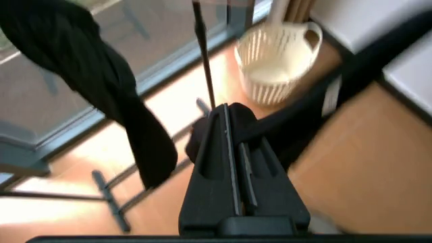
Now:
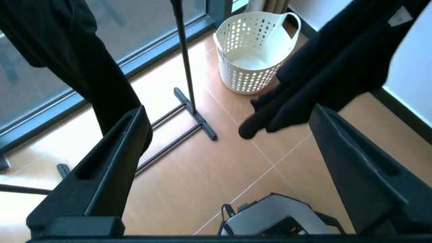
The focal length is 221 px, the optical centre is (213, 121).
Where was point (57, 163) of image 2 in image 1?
[91, 169]
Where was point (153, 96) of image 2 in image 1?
[177, 106]
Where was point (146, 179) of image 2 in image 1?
[170, 187]
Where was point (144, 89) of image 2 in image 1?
[166, 102]
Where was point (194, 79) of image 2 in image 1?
[215, 90]
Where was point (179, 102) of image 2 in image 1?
[201, 114]
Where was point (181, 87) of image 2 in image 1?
[203, 97]
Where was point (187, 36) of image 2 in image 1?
[208, 49]
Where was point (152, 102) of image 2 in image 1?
[173, 115]
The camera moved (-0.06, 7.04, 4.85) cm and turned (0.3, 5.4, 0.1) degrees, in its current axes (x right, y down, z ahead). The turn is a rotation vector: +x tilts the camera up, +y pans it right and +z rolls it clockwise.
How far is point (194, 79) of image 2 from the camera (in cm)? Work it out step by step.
Match in image 1: (215, 90)
Lens distortion: small
With the camera's turn undone = (215, 90) rotated by (-0.3, -5.4, -0.1) degrees = (194, 91)
Disparity in y = 91 − 79 = 12 px
Pixels from centre = 91 − 121 = -30 px
Depth = (focal length × move down − pixels from centre × move ahead) / disparity = (221 × 7.04 − (-30) × 4.85) / 12 = (1555.84 − (-145.5)) / 12 = 1701.34 / 12 = 141.8 cm
